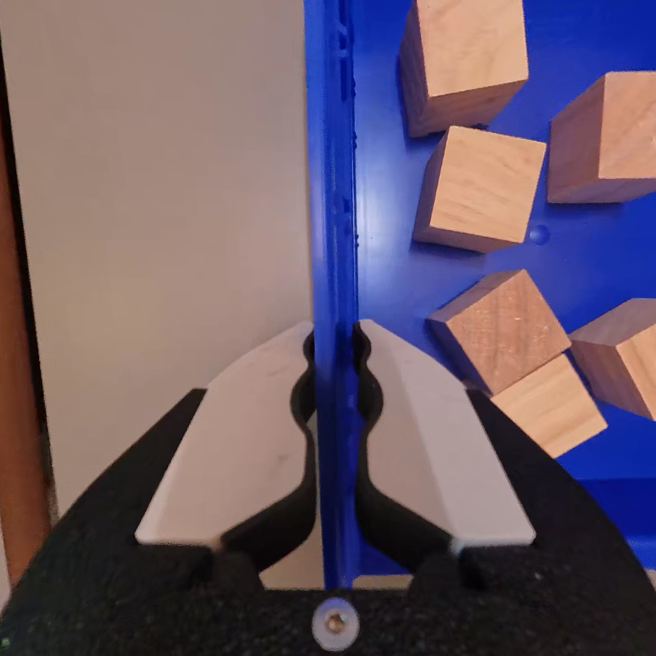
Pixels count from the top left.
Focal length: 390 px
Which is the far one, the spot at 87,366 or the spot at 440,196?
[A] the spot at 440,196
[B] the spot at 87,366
[B] the spot at 87,366
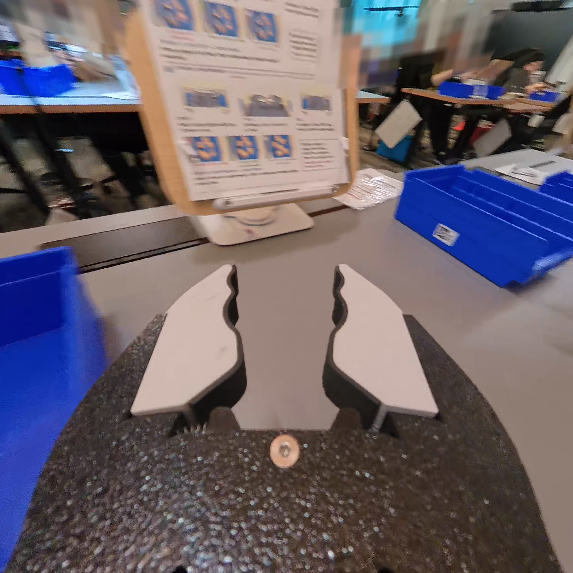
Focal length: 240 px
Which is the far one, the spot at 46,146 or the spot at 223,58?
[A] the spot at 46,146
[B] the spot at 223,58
[A] the spot at 46,146
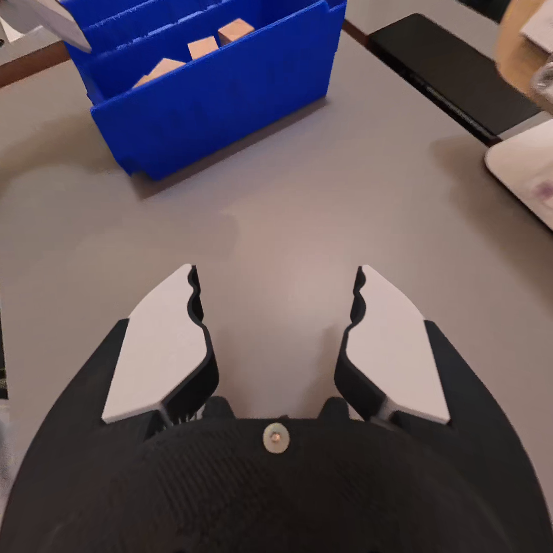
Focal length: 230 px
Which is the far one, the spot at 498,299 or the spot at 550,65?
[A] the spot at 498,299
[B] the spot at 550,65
[A] the spot at 498,299
